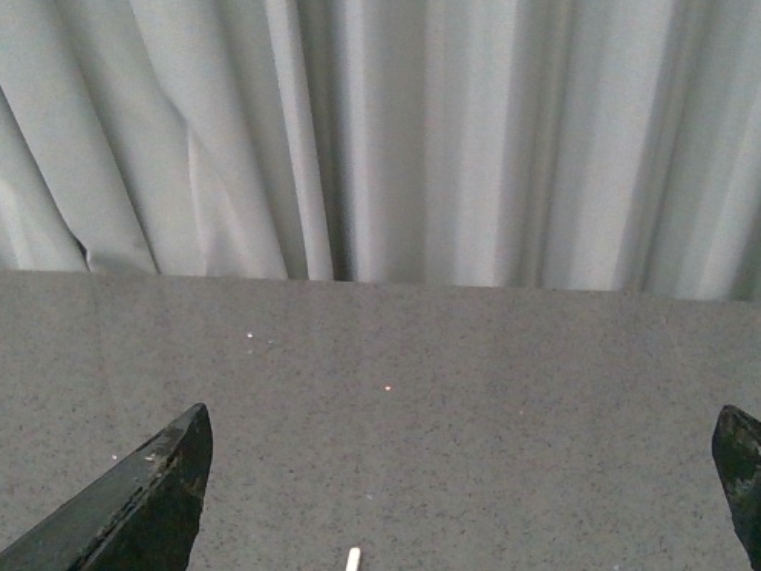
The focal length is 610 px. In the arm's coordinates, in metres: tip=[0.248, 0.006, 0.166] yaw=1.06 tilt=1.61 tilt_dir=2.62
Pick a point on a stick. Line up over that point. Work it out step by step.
Stick: at (354, 553)
Spot straight below the gripper: below the picture
Gap right in the picture ≈ -0.045 m
Gap up in the picture ≈ 0.188 m
Picture right, in the arm's axes = (cos(yaw), sin(yaw)) = (cos(1.06), sin(1.06)) = (0.489, 0.872)
Picture up, in the arm's axes = (-sin(yaw), cos(yaw)) = (-0.872, 0.489)
Move = gap right * picture right + gap up * picture up = -0.045 * (0.489, 0.872) + 0.188 * (-0.872, 0.489) = (-0.186, 0.053) m
Target = tip + move = (0.248, 0.006) + (-0.186, 0.053) = (0.062, 0.059) m
Length of the move = sqrt((-0.186)^2 + 0.053^2) = 0.193 m
Lined up to begin with (within 0.02 m)? 0.193 >= 0.02, so no
